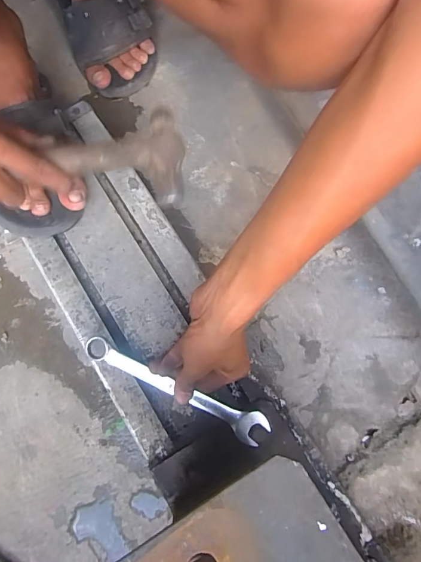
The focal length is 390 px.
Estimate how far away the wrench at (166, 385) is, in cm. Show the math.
Edges: (86, 341), (268, 432)
True size parallel to the image plane: about 20.8 cm
Apparent size = sqrt((268 - 86)^2 + (432 - 341)^2) = 203 px
Distance from the camera = focal length * true size / apparent size = 390 * 20.8 / 203 = 40.0 cm
